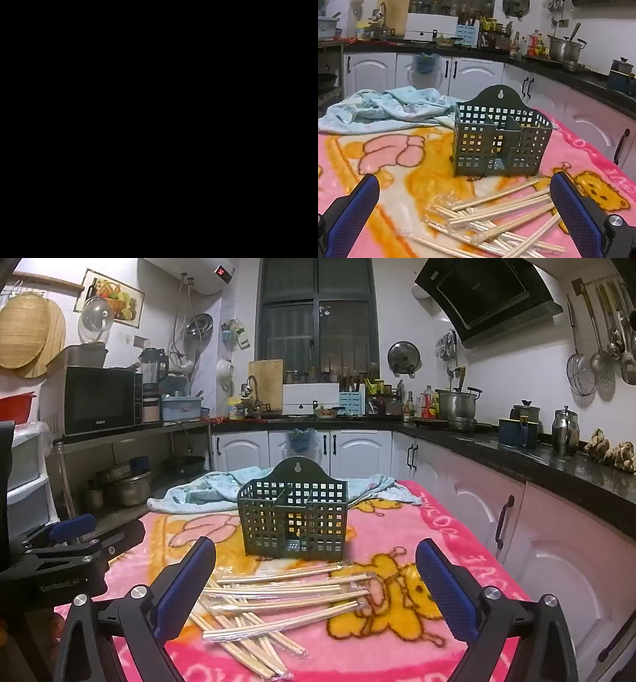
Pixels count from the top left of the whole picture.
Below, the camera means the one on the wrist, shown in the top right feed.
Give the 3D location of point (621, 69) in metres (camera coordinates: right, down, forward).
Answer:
(0.835, -0.326, 0.940)

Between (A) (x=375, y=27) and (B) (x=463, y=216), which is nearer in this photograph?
(B) (x=463, y=216)

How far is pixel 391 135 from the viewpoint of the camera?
48.1 cm

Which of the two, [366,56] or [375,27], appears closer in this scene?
[366,56]

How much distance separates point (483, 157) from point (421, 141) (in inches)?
6.95

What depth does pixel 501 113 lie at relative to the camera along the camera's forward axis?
0.42m

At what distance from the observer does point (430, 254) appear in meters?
0.22

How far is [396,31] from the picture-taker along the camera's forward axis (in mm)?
1737

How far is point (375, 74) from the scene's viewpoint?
1383 millimetres

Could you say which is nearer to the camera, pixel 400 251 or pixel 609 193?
pixel 400 251

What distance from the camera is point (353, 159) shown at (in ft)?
1.18

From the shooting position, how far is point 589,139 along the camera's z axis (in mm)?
719

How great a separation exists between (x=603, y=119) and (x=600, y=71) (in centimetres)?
84.2

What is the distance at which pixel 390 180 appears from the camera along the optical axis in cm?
33.3

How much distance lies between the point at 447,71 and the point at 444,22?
0.70 meters

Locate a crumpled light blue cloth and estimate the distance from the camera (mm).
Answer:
(384, 108), 534 mm

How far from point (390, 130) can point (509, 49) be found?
1695mm

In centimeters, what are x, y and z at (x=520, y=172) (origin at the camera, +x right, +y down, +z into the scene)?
(8.8, 8.6, 40.6)
